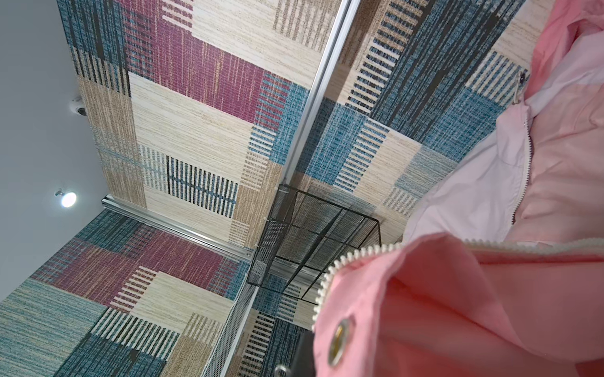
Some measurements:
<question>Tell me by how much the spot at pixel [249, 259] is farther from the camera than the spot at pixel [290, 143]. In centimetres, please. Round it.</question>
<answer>31 cm.</answer>
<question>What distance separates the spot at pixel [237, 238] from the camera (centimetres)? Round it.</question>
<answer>97 cm.</answer>
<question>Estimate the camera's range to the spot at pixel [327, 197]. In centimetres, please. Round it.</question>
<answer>78 cm.</answer>
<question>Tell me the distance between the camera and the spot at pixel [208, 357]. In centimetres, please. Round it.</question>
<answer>77 cm.</answer>
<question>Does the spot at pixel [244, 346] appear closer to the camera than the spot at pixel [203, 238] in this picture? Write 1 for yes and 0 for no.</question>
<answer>1</answer>
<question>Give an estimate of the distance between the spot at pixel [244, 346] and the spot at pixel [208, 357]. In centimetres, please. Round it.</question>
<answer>10 cm.</answer>
